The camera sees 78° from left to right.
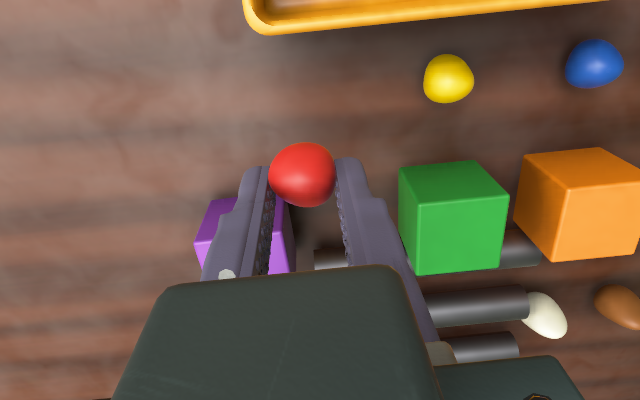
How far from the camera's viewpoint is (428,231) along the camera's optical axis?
22.0 centimetres

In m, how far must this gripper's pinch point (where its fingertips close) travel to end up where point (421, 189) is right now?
0.086

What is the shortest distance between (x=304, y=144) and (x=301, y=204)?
2.3 centimetres

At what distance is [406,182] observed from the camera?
9.32 inches

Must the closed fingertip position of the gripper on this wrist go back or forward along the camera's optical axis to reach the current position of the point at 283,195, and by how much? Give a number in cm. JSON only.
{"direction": "back", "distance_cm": 2.2}

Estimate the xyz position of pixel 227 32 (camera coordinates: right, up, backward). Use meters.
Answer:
(-0.050, 0.090, -0.213)

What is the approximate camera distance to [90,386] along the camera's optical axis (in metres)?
0.342

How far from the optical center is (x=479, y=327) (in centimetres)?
32.9

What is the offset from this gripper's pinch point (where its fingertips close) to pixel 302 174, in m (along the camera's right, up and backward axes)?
(0.000, 0.001, 0.027)

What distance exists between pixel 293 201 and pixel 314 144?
0.076 feet

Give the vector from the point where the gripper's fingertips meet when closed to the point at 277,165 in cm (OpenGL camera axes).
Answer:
(-0.9, 0.4, 2.3)

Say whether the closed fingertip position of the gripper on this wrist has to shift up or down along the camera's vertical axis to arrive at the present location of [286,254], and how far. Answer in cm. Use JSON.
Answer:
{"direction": "down", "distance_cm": 3.9}

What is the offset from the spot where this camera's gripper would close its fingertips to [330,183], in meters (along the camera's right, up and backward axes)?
(0.011, -0.002, 0.022)

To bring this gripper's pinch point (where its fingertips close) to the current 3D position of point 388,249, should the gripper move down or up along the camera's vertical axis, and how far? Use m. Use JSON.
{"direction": "down", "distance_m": 0.022}

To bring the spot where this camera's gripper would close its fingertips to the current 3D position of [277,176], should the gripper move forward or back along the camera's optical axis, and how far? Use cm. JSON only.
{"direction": "back", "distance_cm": 2.4}

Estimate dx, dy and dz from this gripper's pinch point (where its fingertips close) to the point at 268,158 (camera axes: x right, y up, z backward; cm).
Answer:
(-2.6, 1.7, -8.1)

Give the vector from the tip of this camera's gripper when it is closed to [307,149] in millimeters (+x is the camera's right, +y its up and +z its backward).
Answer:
(2, 10, 22)

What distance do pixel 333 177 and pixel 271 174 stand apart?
0.075ft

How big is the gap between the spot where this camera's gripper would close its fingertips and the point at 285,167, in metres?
0.026

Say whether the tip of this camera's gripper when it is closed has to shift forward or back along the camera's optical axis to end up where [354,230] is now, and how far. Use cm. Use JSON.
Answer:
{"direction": "back", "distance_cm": 5.2}
